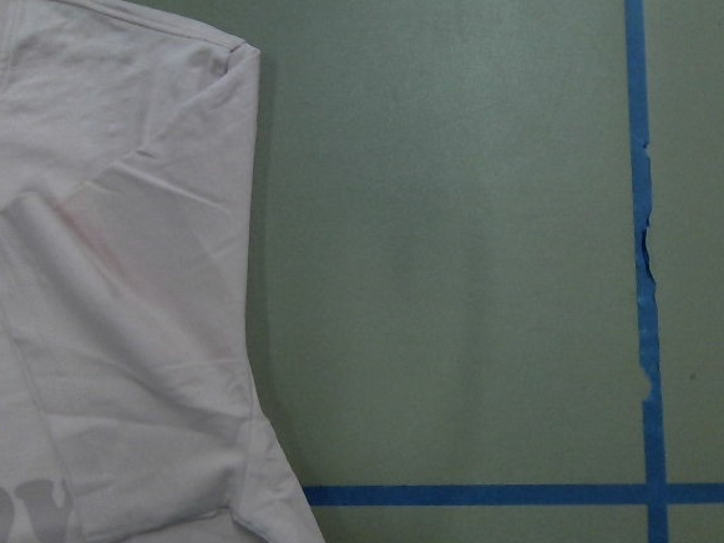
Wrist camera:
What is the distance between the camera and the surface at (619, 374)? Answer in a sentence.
The estimated depth of the surface at (619, 374) from the camera is 28.8 cm.

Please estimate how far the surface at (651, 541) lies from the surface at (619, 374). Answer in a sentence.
Going straight from the surface at (651, 541) to the surface at (619, 374) covers 8.1 cm.

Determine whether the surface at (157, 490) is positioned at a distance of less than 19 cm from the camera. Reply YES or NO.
NO

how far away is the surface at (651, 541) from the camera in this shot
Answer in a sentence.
From the lens, the surface at (651, 541) is about 28.0 cm away.

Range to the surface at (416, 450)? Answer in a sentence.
Seen from the camera, the surface at (416, 450) lies at a depth of 28.6 cm.

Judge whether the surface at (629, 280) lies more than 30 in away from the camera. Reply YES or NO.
NO

